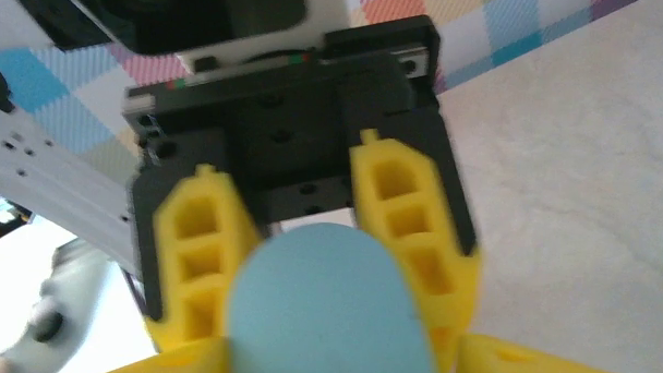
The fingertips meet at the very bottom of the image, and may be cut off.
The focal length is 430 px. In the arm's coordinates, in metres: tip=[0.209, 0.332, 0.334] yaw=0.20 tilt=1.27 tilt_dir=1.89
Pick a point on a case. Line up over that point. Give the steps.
Case: at (332, 348)
Spot straight below the gripper: (344, 358)
Gap right in the picture ~ 0.000 m
Gap up in the picture ~ -0.003 m
Picture right, in the arm's axes = (cos(yaw), sin(yaw)) = (cos(0.20), sin(0.20)) = (0.980, 0.199)
Picture up, in the arm's axes = (-sin(yaw), cos(yaw)) = (-0.199, 0.980)
Move = gap right * picture right + gap up * picture up = 0.000 * (0.980, 0.199) + (-0.003) * (-0.199, 0.980) = (0.001, -0.003) m
New position = tip + move = (0.209, 0.332) + (0.001, -0.003) = (0.210, 0.329) m
Distance to move = sqrt(0.001**2 + (-0.003)**2) = 0.003 m
Lined up before the move (within 0.02 m)? 0.003 < 0.02, so yes
